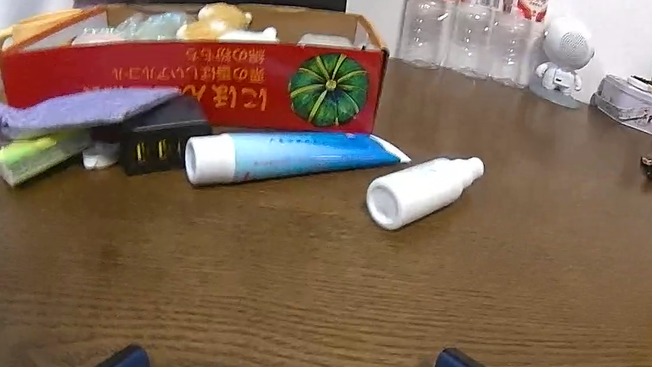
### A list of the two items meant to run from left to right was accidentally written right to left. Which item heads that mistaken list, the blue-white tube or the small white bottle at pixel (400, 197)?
the small white bottle

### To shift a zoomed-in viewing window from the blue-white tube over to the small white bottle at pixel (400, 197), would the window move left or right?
right

